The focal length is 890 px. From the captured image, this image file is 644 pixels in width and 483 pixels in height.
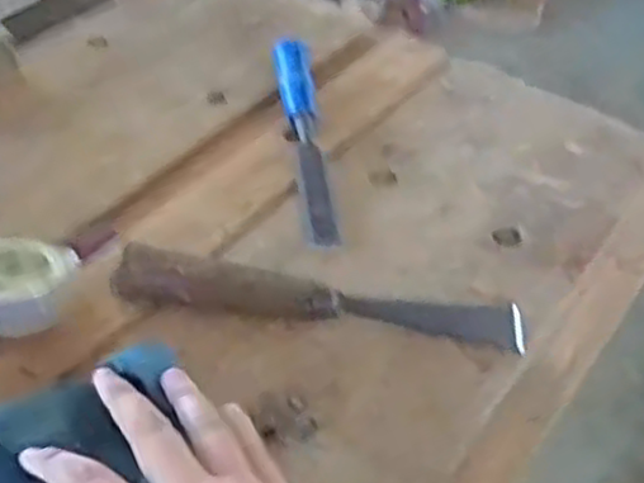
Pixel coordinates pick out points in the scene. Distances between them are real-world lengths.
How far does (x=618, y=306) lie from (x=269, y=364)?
246mm

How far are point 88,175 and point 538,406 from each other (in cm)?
35.6

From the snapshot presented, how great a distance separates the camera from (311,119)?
27.07 inches

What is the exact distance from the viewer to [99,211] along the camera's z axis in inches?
24.55

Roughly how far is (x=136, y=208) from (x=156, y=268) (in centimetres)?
10.5

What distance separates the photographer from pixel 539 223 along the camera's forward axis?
0.638m

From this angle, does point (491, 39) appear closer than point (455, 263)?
No

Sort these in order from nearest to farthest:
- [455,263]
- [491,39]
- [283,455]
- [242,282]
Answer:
[283,455], [242,282], [455,263], [491,39]

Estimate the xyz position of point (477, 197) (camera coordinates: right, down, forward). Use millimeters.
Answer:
(116, -33, 663)

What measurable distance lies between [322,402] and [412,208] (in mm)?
195

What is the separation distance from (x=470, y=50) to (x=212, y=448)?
2.330 meters

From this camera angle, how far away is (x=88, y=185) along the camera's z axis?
64.2 cm

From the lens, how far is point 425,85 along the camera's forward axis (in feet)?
2.533

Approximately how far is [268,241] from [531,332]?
182 millimetres

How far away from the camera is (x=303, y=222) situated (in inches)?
24.10

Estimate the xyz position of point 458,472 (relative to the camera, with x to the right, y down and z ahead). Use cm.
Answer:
(7.6, 12.8, 48.9)

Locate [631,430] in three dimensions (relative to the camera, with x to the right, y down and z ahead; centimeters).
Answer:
(53.9, 32.9, 153.6)

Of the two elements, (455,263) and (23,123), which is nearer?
(455,263)

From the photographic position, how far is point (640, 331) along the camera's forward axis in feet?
5.450

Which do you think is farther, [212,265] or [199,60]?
[199,60]

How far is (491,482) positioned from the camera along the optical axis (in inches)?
19.43

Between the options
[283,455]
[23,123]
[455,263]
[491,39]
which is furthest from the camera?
[491,39]

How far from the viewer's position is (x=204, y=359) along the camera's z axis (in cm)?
51.7
